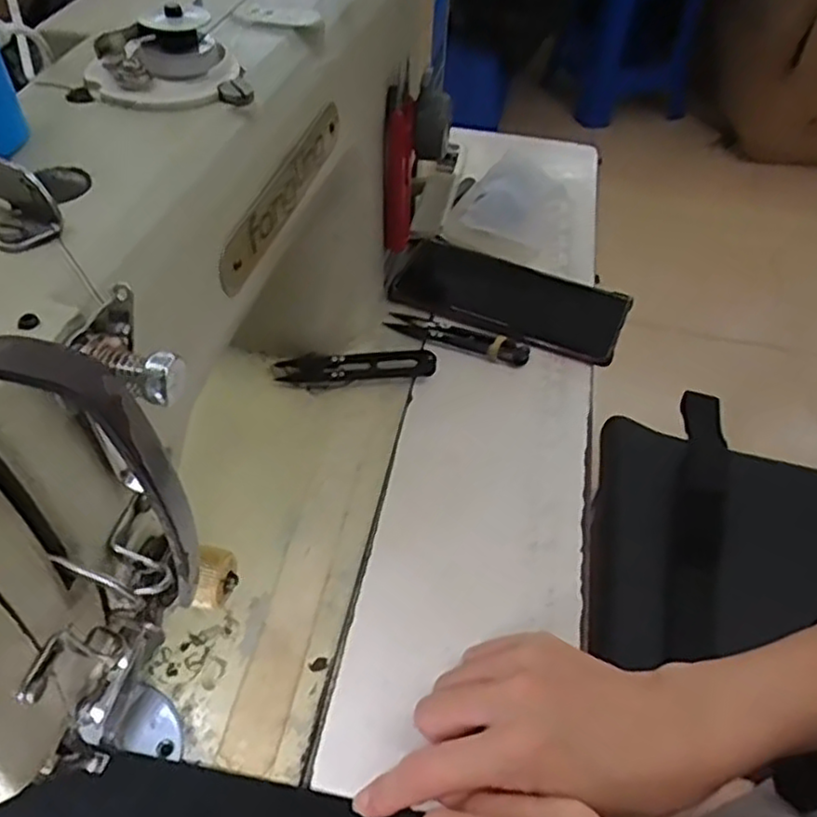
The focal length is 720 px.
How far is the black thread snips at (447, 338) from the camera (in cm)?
49.8
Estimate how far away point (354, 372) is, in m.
0.458
